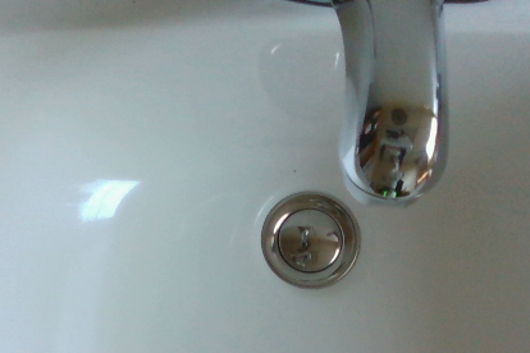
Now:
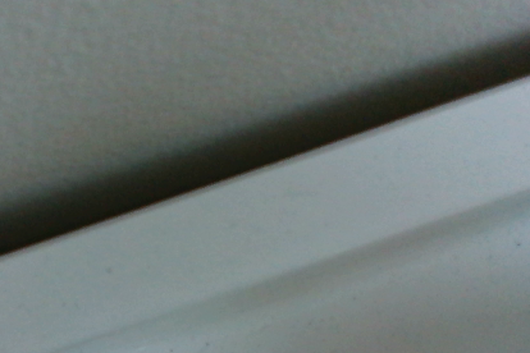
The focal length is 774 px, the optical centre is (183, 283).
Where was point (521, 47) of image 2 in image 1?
out of view
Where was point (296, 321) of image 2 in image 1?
out of view
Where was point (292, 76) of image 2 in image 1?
out of view
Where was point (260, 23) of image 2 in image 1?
out of view
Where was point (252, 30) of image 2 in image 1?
out of view
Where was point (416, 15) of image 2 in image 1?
out of view
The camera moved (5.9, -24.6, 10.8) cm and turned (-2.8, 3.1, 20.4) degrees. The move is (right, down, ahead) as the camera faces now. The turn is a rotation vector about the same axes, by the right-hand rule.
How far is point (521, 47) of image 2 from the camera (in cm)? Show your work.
Same point in image 1: out of view, so can't triangulate
Depth ≈ 19.5 cm
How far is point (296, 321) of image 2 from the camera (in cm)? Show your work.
Same point in image 1: out of view, so can't triangulate
Depth ≈ 19.0 cm
